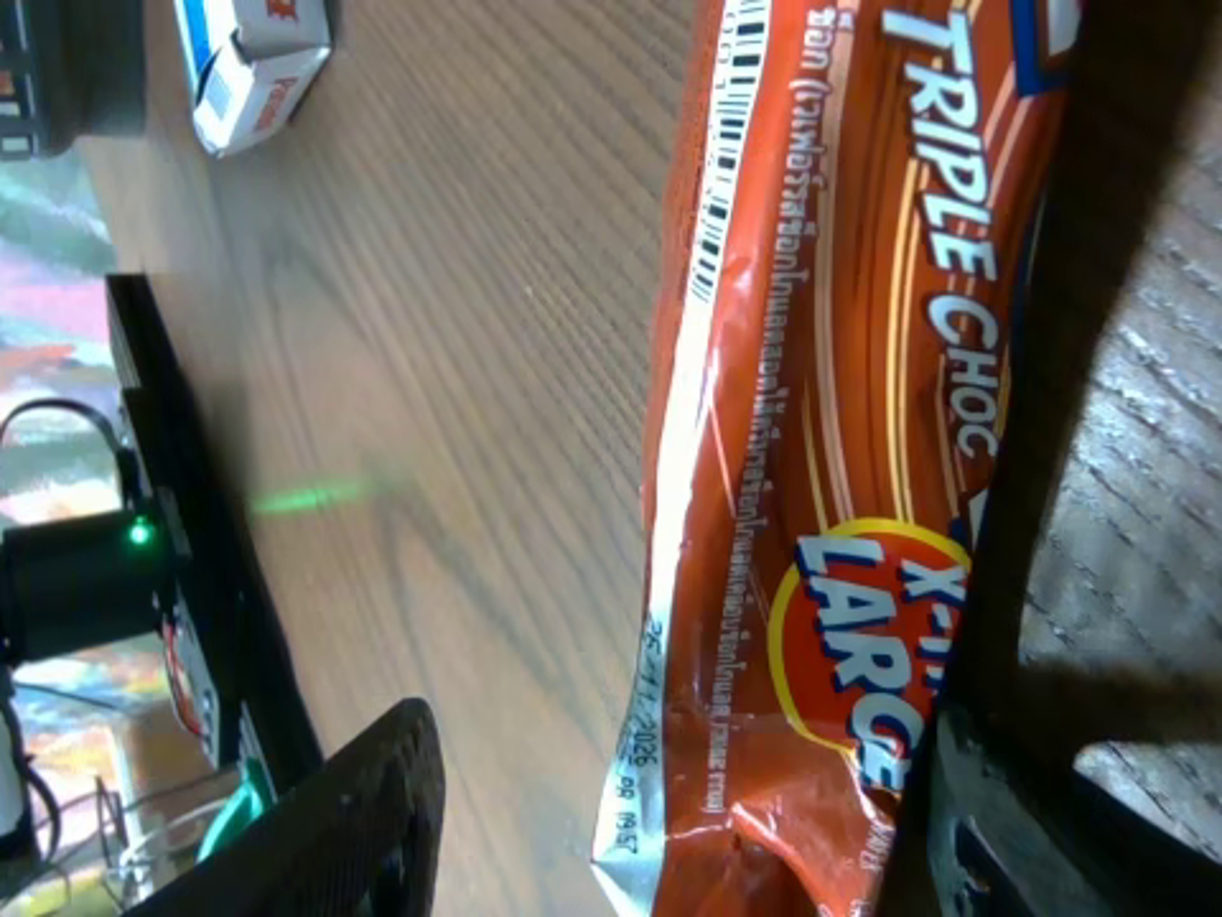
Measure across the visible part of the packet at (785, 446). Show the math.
Actual size ≈ 3.3 cm
Endpoints: (651, 423), (989, 481)
Apparent size = √((989 − 651)² + (481 − 423)²) = 343 px
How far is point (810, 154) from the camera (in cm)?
6.9
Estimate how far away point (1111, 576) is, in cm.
7.4
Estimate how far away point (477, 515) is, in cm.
18.0
